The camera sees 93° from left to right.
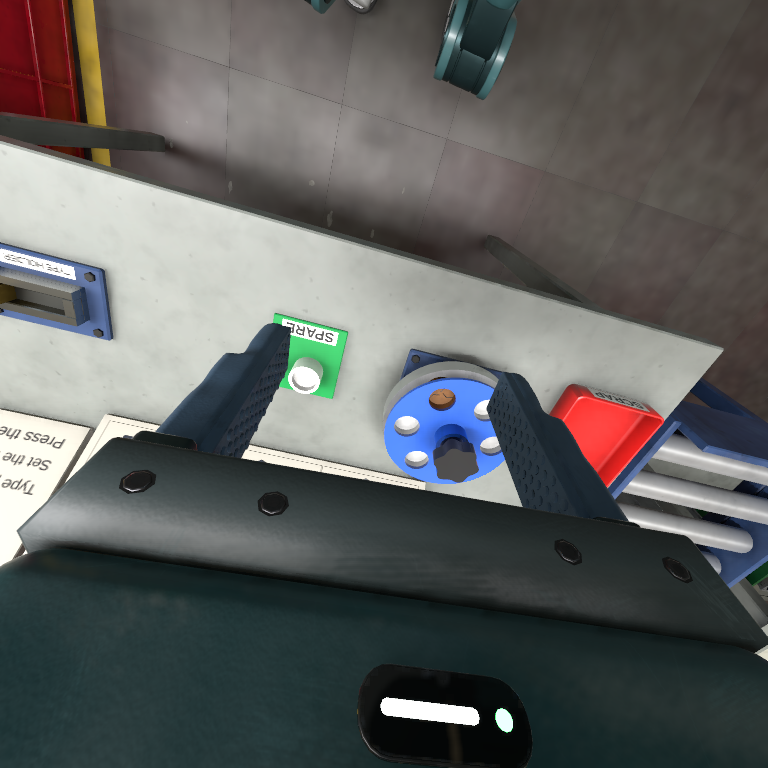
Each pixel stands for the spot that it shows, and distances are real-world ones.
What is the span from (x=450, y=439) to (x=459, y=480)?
0.144 ft

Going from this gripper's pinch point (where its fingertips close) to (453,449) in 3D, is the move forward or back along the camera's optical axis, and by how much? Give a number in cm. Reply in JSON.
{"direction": "forward", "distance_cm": 18.2}

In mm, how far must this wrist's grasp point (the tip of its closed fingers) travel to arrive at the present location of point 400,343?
250

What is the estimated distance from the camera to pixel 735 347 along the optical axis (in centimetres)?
131.4

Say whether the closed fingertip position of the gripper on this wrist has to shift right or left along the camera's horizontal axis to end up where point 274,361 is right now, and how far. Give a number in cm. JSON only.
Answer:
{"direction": "left", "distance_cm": 4.2}

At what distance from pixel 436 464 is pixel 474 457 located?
36 mm

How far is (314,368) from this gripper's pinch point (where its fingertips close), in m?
0.25

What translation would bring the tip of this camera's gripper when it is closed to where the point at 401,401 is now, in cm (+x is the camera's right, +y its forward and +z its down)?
(1.3, 20.9, 2.3)

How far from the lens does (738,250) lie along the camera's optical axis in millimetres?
1144

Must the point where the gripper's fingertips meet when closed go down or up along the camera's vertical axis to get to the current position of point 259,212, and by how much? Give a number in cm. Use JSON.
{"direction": "up", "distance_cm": 15.8}

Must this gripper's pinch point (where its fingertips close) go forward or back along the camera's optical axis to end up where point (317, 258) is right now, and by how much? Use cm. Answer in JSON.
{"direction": "forward", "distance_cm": 20.2}

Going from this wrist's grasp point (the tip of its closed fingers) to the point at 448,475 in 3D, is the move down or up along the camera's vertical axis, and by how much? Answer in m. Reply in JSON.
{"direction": "down", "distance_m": 0.095}

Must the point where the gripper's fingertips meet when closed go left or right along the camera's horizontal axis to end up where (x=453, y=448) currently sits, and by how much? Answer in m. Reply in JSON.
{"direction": "right", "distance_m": 0.060}

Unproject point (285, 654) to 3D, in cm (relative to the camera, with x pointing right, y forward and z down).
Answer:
(-1.1, 4.1, 3.0)

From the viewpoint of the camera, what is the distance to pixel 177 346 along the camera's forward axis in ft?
1.34

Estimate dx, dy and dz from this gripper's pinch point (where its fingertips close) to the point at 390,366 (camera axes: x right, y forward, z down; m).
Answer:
(0.003, 0.261, -0.014)

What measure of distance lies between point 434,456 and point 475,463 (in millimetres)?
39

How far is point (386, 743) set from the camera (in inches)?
1.41

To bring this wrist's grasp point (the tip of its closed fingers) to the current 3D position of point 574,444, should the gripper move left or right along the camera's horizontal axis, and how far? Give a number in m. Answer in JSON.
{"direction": "right", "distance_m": 0.056}

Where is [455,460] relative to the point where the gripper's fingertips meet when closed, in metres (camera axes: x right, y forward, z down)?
(0.063, 0.189, 0.078)
